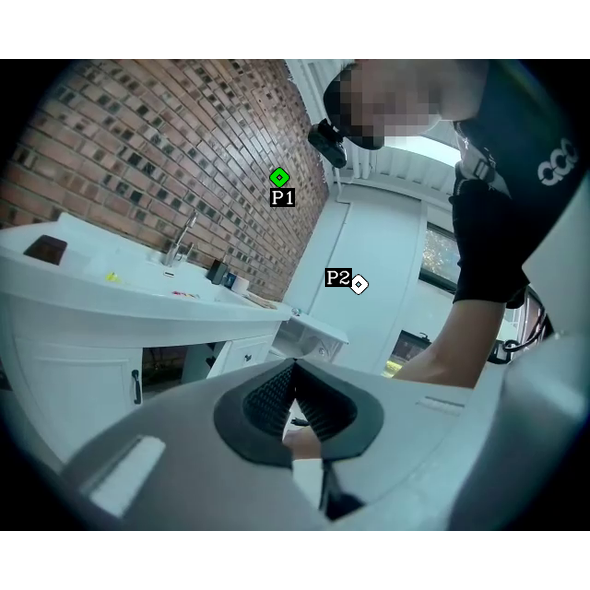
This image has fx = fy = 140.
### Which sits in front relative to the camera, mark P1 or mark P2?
mark P1

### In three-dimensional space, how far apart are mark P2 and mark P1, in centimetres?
around 112.7 cm

